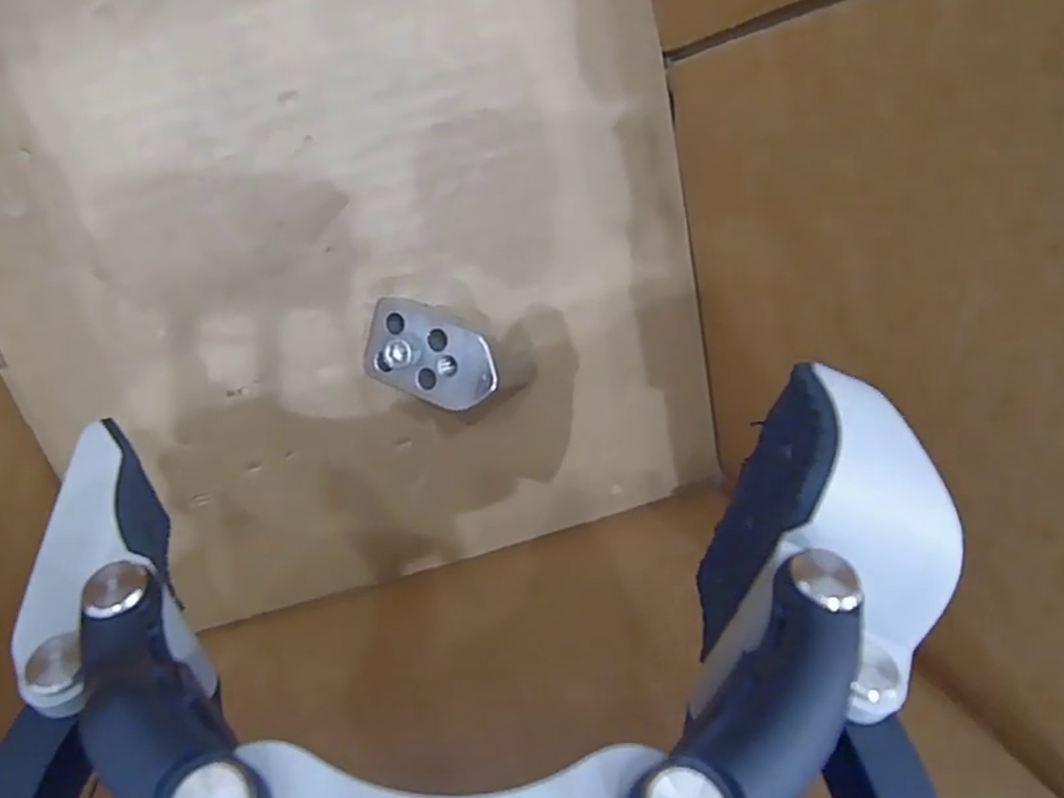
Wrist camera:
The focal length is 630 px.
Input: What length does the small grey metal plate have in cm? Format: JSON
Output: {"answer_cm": 4.4}
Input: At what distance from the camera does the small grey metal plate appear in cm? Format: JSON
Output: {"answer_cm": 18.3}
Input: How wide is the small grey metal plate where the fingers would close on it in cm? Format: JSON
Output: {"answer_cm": 2.7}
